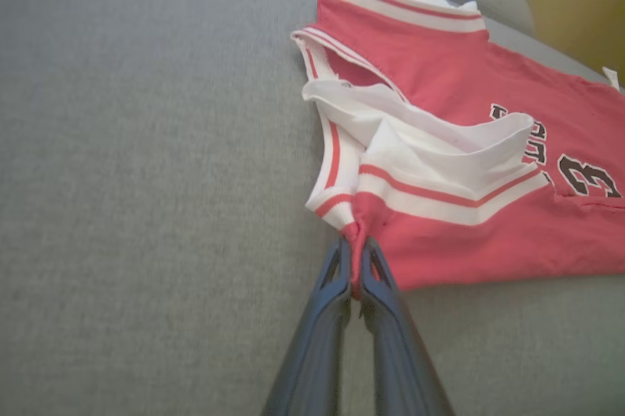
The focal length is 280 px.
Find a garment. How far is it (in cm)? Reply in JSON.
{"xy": [468, 218], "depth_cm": 14.9}
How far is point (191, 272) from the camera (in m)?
0.120
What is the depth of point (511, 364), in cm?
16.8
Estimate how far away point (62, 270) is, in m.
0.104
